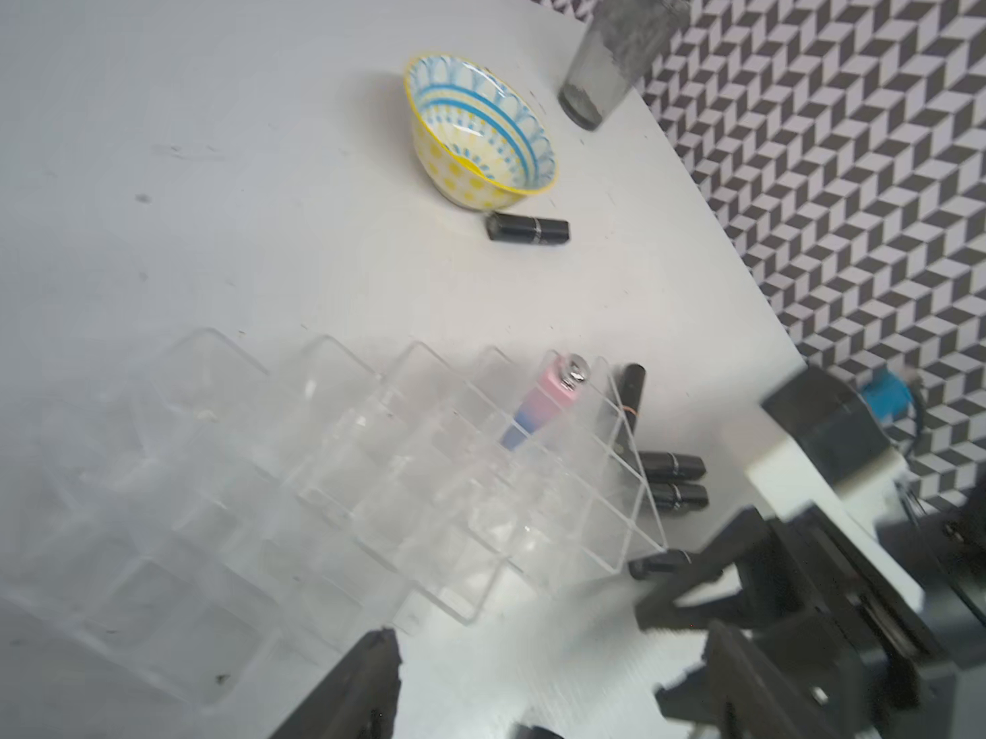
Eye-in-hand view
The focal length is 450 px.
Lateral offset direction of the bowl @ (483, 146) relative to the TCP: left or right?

Left, as far as I can tell.

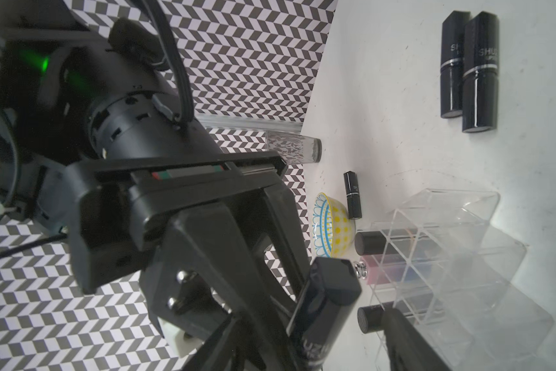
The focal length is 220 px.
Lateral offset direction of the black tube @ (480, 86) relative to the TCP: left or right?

Right, as far as I can tell.

